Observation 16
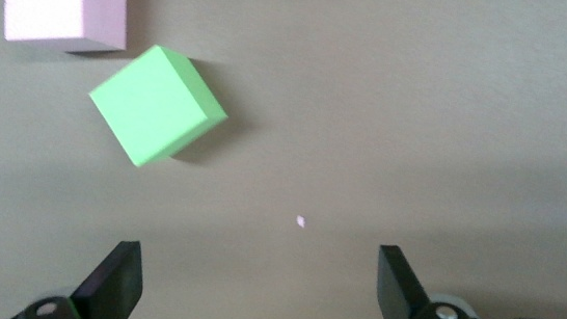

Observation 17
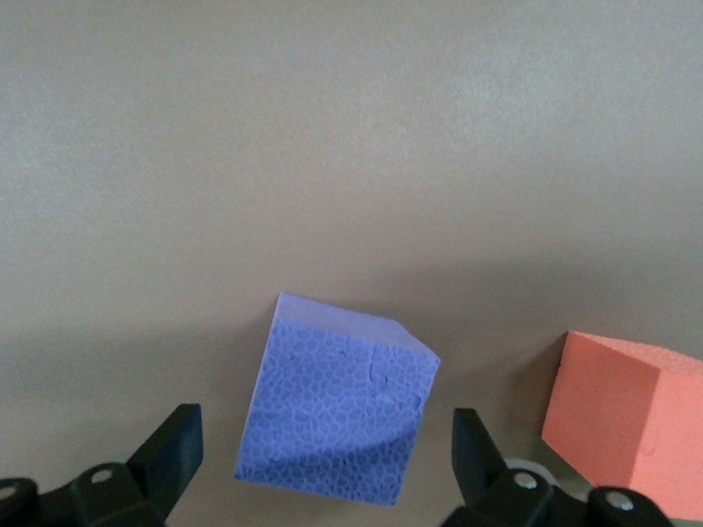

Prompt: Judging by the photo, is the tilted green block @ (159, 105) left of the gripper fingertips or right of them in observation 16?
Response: left

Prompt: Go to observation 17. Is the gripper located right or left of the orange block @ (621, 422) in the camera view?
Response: left

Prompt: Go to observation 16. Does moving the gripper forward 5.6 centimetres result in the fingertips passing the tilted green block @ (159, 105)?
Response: no

